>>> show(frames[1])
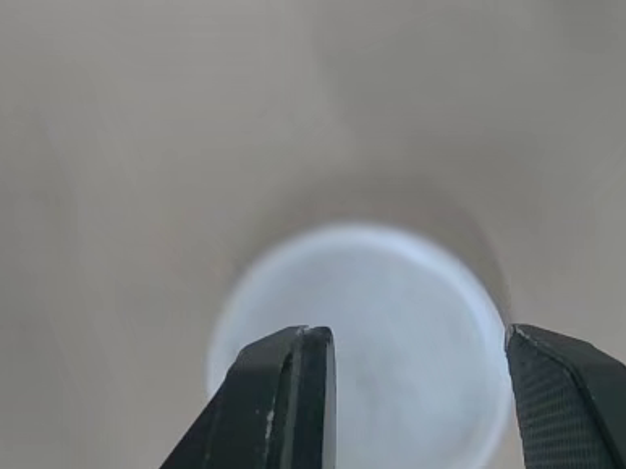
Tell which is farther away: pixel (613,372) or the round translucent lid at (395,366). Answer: round translucent lid at (395,366)
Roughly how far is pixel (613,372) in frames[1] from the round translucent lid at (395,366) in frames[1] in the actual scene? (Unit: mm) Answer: 67
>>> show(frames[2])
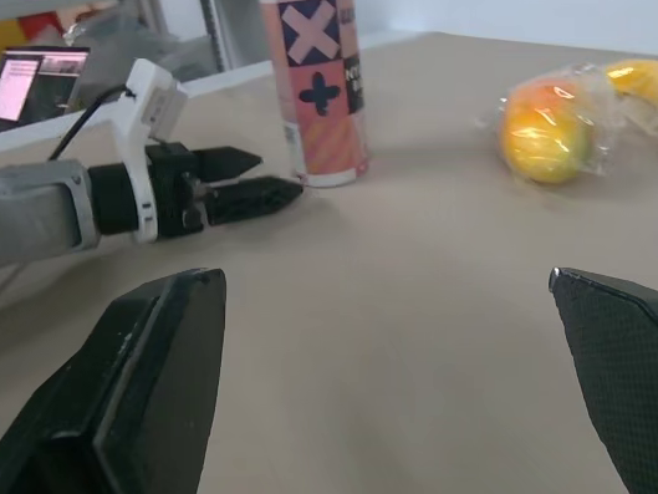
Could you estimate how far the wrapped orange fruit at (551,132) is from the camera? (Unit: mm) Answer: 312
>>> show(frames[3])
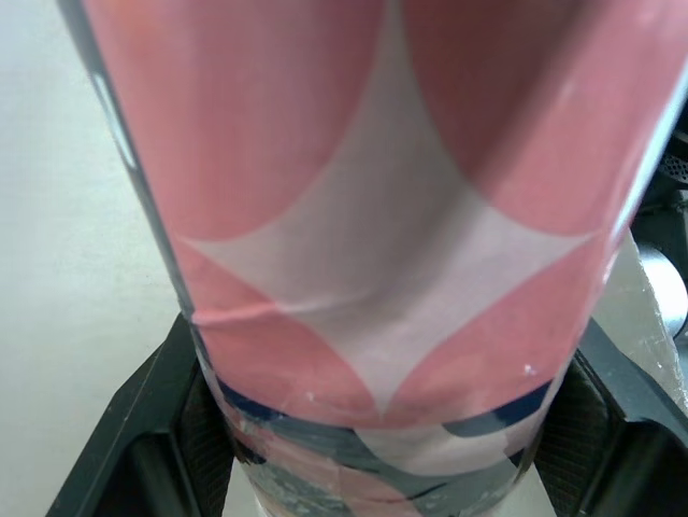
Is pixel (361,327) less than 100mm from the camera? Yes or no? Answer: yes
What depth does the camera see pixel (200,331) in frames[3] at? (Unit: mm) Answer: 56
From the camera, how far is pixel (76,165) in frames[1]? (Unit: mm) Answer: 150
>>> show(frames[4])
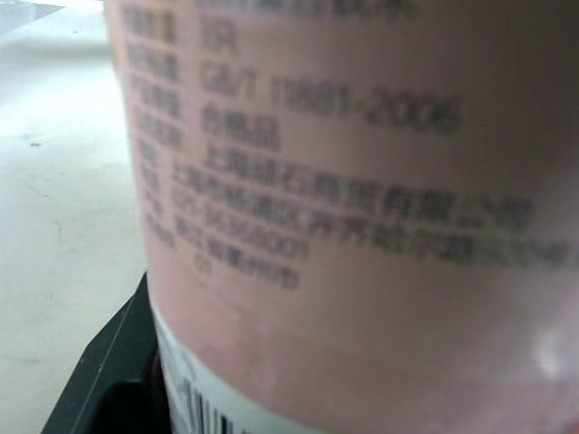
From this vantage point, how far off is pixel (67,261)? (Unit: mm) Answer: 116
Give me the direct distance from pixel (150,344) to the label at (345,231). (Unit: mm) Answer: 37
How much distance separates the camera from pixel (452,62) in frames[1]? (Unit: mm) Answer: 152
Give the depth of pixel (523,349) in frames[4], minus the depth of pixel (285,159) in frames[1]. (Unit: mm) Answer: -98
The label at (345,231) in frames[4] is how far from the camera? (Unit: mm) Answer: 48
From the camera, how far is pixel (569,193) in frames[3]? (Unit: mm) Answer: 46
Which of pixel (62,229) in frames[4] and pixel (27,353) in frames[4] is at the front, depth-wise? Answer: pixel (27,353) in frames[4]
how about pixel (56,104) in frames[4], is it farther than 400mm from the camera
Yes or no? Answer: no
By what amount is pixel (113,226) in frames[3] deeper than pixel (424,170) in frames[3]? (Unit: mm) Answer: 77
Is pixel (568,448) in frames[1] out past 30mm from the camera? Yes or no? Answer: yes
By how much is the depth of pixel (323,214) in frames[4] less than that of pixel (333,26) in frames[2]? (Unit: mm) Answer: 276
